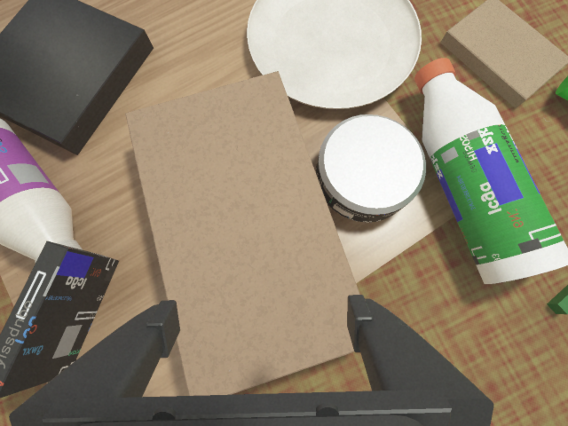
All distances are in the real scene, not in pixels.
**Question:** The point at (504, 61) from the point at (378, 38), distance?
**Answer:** 116 mm

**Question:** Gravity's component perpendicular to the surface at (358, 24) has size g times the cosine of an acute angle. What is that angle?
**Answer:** 0°

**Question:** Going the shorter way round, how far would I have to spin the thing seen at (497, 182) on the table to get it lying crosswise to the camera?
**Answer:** 74°

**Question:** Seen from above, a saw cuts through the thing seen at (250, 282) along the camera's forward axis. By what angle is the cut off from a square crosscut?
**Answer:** 72°

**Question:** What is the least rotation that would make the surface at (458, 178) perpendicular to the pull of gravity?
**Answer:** 65°

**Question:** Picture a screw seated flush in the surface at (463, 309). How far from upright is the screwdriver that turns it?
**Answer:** 0°

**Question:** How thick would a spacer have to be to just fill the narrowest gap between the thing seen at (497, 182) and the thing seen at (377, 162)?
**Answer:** 8 mm

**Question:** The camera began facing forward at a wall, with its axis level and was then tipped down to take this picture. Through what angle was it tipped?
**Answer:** 75°

